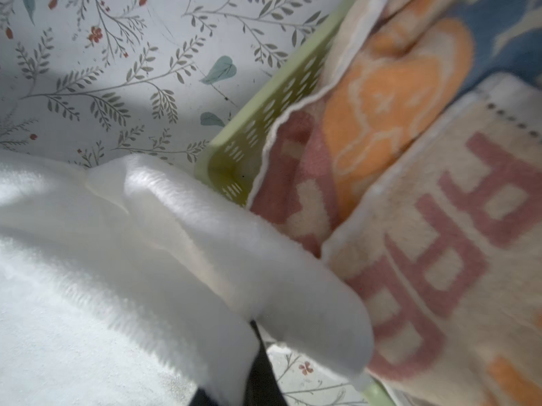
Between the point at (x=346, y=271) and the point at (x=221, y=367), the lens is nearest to the point at (x=221, y=367).
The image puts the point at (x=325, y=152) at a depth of 10.8 cm.
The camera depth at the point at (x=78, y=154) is 18.8 cm.
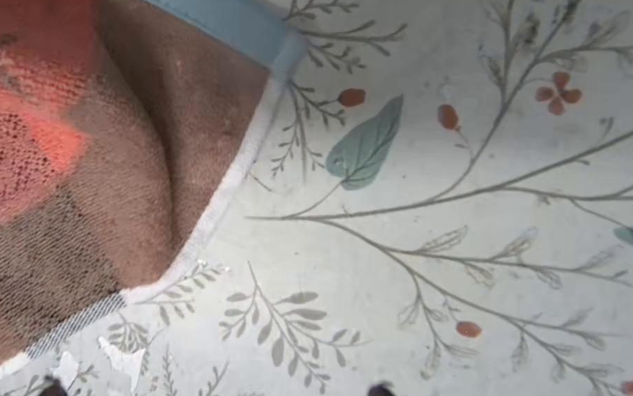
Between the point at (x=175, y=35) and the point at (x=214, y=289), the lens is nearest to the point at (x=175, y=35).
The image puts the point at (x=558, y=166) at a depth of 17.0 cm.
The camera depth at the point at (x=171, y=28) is 14.4 cm.
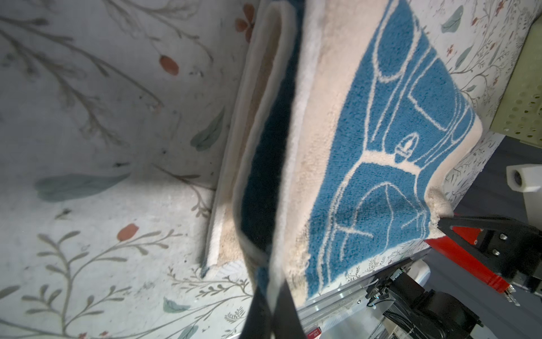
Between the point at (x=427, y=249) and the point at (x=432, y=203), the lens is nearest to the point at (x=432, y=203).
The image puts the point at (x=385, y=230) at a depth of 19.1 cm.
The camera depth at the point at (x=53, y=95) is 6.9 cm.
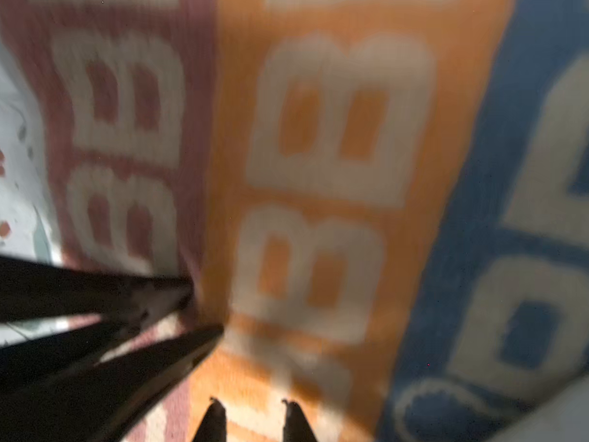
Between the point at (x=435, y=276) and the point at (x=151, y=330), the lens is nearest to the point at (x=435, y=276).
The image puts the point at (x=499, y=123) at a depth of 7.3 cm.
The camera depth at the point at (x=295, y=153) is 8.5 cm.
